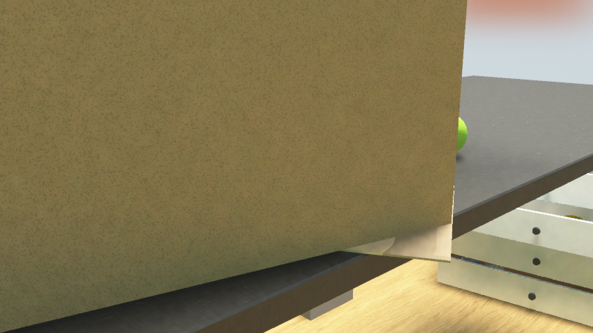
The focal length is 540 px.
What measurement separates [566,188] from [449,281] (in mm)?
609

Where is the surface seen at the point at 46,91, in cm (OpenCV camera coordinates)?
(-14.6, -4.4, 31.8)

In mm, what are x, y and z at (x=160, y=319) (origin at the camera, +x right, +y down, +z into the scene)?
(-88, 99, 353)

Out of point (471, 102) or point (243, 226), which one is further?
point (471, 102)

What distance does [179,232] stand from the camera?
378mm

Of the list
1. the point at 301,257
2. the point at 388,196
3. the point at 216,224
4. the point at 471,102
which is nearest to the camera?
the point at 216,224

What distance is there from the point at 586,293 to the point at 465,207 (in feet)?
5.565

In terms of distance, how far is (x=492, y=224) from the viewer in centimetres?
205.2

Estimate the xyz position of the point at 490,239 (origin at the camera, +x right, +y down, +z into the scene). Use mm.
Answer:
(759, 286, 2132)

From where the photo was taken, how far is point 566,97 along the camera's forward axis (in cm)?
129.9

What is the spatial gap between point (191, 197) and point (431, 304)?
6.399 feet

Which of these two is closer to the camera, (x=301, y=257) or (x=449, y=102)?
(x=301, y=257)

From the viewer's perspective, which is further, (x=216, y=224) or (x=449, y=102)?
(x=449, y=102)

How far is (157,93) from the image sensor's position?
0.349 meters

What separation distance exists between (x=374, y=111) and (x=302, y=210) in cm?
9.7

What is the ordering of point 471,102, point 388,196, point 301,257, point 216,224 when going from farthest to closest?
point 471,102 > point 388,196 > point 301,257 > point 216,224

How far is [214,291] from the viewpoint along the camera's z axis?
388mm

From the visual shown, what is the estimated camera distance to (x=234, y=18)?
1.186 feet

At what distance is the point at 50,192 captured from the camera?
332mm

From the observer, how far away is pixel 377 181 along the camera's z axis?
1.483 ft

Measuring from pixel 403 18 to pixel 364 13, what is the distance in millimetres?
37

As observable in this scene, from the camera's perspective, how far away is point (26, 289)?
0.338m

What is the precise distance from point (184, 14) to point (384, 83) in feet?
0.552
